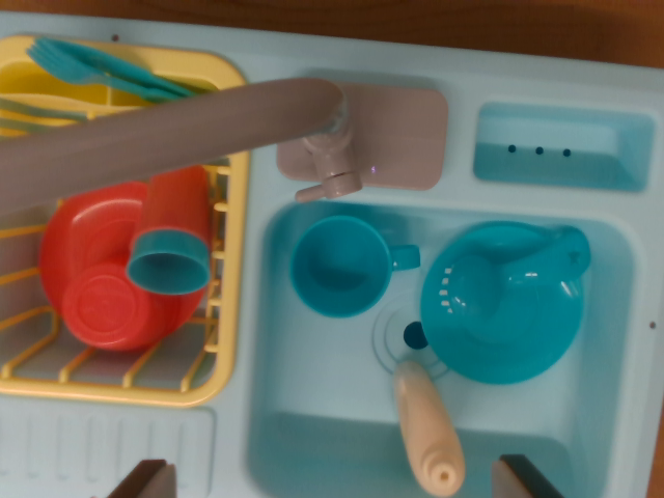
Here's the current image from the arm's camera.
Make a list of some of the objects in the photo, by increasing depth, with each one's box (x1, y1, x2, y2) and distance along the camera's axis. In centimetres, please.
1. grey faucet: [0, 78, 361, 214]; 16.2 cm
2. teal fork: [27, 44, 181, 103]; 30.2 cm
3. teal fork: [35, 37, 194, 98]; 31.6 cm
4. beige bottle: [394, 362, 465, 497]; 31.8 cm
5. red cup: [62, 260, 166, 351]; 34.1 cm
6. red cup: [127, 166, 211, 295]; 34.2 cm
7. yellow dish rack: [0, 36, 249, 407]; 34.8 cm
8. red plate: [39, 183, 204, 350]; 37.7 cm
9. red bowl: [39, 183, 204, 351]; 37.9 cm
10. teal mug: [290, 216, 420, 317]; 39.9 cm
11. light blue toy sink: [0, 12, 664, 498]; 40.8 cm

